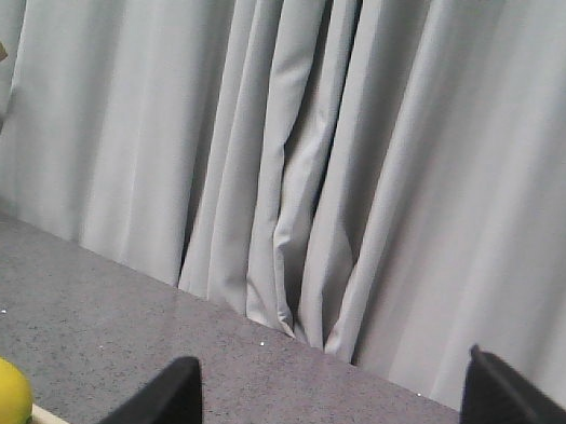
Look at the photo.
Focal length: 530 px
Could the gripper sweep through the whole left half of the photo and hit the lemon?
yes

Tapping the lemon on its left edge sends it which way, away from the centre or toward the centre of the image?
toward the centre

